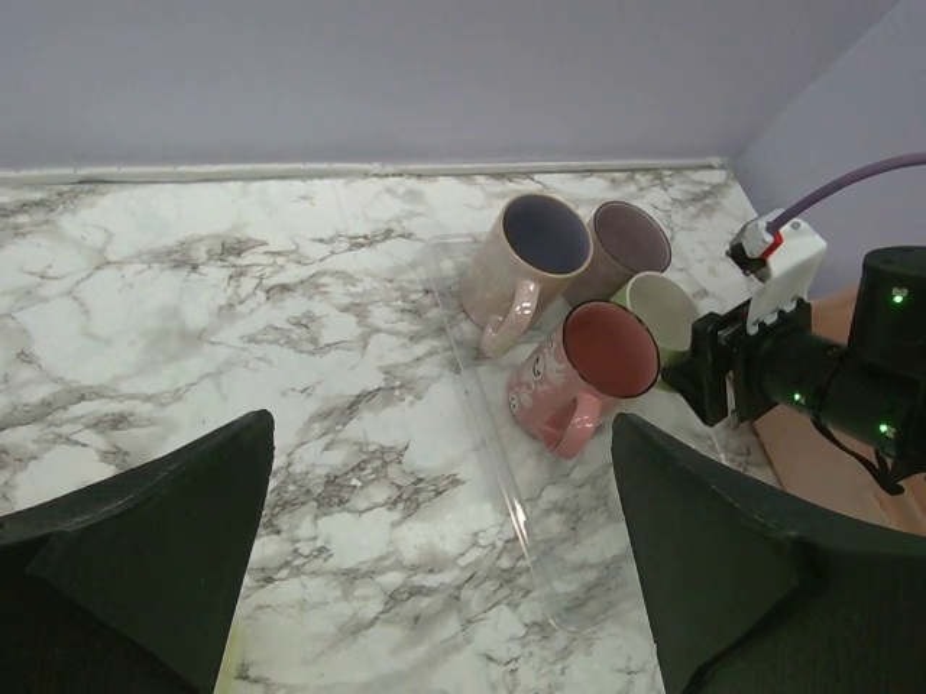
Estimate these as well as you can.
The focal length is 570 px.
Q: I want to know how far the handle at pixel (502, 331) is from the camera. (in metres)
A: Looks like 0.47 m.
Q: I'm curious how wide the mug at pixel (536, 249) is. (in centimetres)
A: My estimate is 8 cm.
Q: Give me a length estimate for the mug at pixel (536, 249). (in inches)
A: 5 in end to end.
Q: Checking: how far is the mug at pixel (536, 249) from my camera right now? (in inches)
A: 20 in.
